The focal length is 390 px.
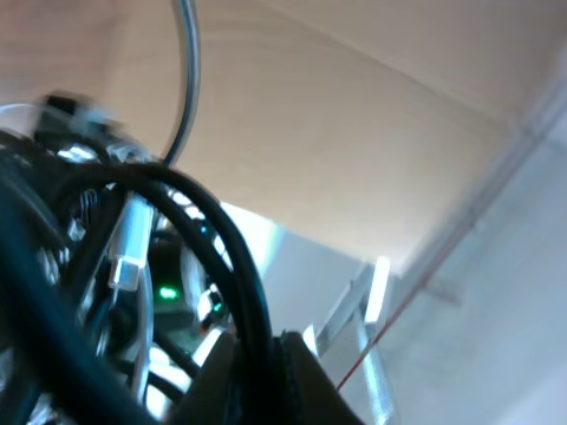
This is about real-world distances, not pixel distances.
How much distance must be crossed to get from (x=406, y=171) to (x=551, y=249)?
8.325 feet

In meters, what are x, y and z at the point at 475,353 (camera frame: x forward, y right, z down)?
(3.094, 1.495, 1.106)

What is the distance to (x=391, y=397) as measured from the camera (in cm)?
364.0

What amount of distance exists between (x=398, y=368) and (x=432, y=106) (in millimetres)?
3424

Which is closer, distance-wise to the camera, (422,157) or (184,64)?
(184,64)

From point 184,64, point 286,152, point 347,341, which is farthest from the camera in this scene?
point 347,341

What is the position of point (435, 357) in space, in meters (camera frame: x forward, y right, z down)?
(3.375, 1.295, 1.243)

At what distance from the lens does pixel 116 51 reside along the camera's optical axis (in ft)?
2.35

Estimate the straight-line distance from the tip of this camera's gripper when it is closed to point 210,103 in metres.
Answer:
0.73

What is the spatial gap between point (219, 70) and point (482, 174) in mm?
593

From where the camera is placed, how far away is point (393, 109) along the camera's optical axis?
783 mm

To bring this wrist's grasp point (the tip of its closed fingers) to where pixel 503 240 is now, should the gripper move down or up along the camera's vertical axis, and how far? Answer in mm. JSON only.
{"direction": "down", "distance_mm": 181}

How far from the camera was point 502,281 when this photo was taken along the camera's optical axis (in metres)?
3.02

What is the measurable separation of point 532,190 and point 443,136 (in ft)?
8.57

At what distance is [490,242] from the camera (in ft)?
10.20

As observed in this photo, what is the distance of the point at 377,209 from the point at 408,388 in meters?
3.22

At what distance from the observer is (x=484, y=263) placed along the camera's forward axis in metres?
3.18

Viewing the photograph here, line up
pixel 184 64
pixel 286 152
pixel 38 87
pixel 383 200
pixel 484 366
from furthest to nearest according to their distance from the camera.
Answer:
1. pixel 484 366
2. pixel 383 200
3. pixel 286 152
4. pixel 184 64
5. pixel 38 87

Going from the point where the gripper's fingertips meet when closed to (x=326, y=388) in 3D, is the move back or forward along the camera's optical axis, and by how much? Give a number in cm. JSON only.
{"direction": "back", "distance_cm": 3.0}

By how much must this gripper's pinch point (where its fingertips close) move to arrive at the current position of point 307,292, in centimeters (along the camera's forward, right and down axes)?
(398.3, 25.3, 80.6)

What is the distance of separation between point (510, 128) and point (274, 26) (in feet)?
1.68

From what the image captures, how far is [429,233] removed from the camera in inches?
36.13

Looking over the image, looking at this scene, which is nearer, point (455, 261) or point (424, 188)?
point (424, 188)

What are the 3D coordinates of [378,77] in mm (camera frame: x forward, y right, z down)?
(754, 182, -261)

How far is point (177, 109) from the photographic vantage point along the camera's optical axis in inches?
30.47

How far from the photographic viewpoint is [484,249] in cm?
313.0

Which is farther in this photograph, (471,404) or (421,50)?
(471,404)
